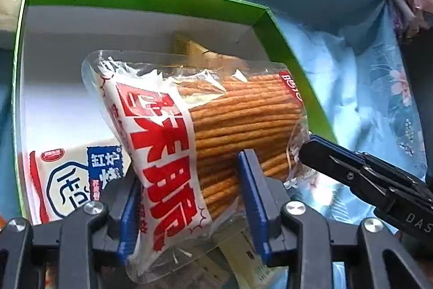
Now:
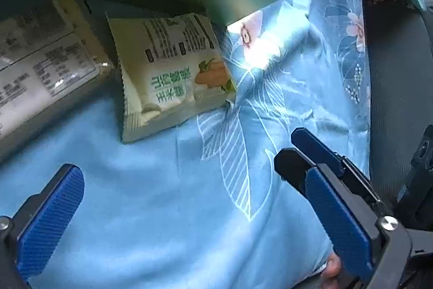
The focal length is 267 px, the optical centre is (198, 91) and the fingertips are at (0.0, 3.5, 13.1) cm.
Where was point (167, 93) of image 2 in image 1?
[266, 272]
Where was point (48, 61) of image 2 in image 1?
out of view
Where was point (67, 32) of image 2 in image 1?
[194, 268]
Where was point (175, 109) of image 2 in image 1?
[272, 277]
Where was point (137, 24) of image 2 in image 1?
[237, 237]
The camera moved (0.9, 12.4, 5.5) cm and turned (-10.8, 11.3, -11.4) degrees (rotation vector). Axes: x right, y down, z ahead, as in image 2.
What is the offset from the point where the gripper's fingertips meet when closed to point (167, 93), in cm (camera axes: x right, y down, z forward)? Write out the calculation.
In image 1: (266, 272)
Lens distortion: too large to triangulate
Estimated depth ~ 16.6 cm
Right of the camera = (x - centre x) * depth / focal length = (167 - 198) * 16.6 / 267 = -1.9 cm
Down from the camera = (y - centre y) * depth / focal length = (93 - 91) * 16.6 / 267 = 0.1 cm
From the fingertips = (right, down, depth) - fingertips = (-1.9, 0.1, 16.6) - (0.0, 3.5, 13.1) = (-1.9, -3.4, 3.5) cm
Would the fingertips close on that exact spot? no
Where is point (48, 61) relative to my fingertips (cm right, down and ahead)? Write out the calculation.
In image 1: out of view, so can't triangulate
Estimated depth ~ 11.6 cm
Right of the camera ~ -7.4 cm
Down from the camera ~ -1.4 cm
From the fingertips = (right, down, depth) - fingertips = (-7.4, -1.4, 11.6) - (0.0, 3.5, 13.1) = (-7.4, -4.9, -1.5) cm
Would the fingertips close on that exact spot? no
